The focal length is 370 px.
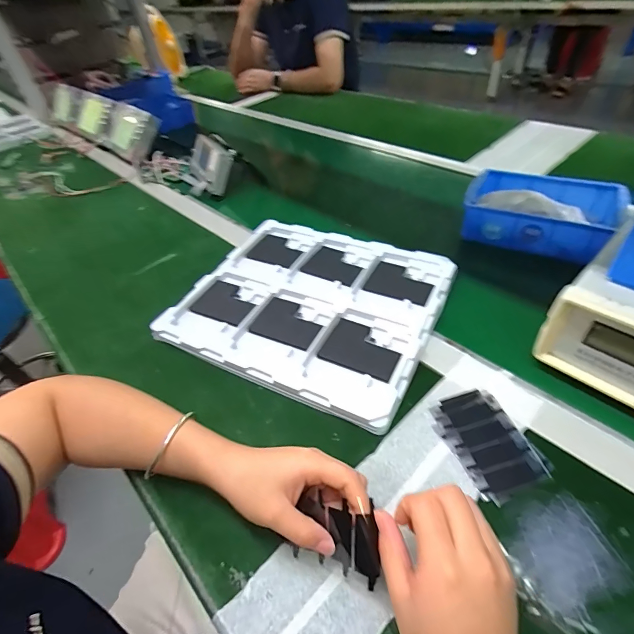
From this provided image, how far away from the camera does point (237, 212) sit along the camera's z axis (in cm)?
78.5

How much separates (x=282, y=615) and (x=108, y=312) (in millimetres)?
439

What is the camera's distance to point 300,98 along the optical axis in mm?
1344

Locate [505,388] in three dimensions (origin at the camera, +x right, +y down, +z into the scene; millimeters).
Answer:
(198, 75, 386)

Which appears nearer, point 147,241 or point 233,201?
point 147,241

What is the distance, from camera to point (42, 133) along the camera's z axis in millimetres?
1159

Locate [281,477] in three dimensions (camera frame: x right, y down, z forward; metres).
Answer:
(-0.026, 0.119, 0.273)

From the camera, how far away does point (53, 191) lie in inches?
34.71

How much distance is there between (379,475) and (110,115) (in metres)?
1.20

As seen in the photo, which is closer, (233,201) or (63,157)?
(233,201)

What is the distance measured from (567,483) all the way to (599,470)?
35 mm

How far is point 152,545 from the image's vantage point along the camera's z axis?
1.777 feet

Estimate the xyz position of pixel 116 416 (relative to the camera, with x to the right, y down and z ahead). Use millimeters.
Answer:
(-178, 88, 327)

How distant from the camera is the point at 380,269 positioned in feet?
1.72

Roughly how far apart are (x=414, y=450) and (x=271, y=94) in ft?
4.61

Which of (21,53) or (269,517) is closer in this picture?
(269,517)

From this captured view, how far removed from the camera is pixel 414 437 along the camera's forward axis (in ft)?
1.18

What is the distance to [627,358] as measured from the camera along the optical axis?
0.33 m

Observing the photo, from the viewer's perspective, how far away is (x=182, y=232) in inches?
26.35

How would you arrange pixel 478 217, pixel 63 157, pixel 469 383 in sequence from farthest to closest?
pixel 63 157 > pixel 478 217 > pixel 469 383

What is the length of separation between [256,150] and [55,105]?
0.72 metres

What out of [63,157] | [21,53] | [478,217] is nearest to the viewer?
[478,217]

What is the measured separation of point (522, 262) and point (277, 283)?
360mm
